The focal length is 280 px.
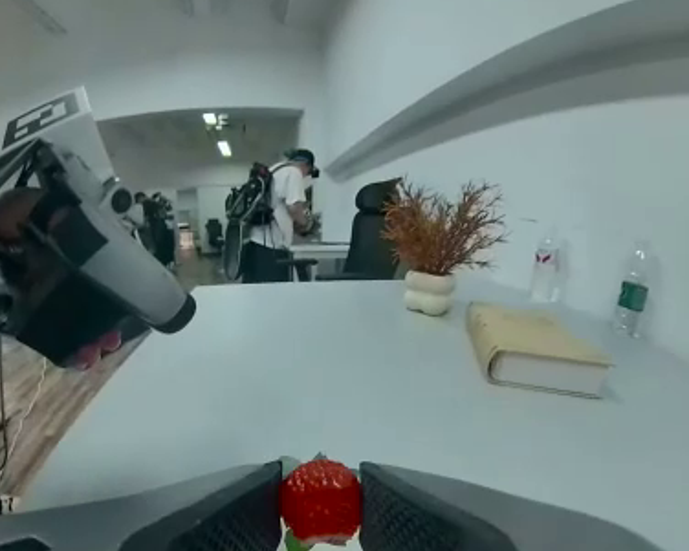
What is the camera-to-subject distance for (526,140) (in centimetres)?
81.8

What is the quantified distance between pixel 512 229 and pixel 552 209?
168mm

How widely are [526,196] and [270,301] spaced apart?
860 millimetres

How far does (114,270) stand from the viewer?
9.8 cm

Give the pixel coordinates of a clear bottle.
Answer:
[633,293]

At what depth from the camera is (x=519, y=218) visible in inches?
34.35

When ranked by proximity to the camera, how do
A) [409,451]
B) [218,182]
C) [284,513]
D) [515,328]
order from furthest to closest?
[218,182] > [515,328] > [409,451] > [284,513]

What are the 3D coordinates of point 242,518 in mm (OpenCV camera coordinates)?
(-31, 73, 60)

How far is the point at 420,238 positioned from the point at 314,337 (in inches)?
10.79

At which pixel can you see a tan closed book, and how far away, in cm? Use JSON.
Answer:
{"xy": [537, 352], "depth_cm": 27.9}

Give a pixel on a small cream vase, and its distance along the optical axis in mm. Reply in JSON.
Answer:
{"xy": [429, 295], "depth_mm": 538}

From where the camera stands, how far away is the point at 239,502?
61mm

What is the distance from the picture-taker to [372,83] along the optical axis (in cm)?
157.8

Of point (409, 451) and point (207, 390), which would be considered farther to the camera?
point (207, 390)

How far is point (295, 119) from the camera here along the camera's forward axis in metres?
3.05

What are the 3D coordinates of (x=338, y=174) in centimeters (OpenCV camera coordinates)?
(-5.6, -100.8, 276.9)

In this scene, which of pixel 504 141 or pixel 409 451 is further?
pixel 504 141

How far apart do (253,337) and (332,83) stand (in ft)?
8.87

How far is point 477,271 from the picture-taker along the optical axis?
1065 millimetres

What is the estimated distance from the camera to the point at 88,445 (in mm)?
149

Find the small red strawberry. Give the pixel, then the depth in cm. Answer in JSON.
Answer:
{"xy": [319, 502], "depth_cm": 7.9}
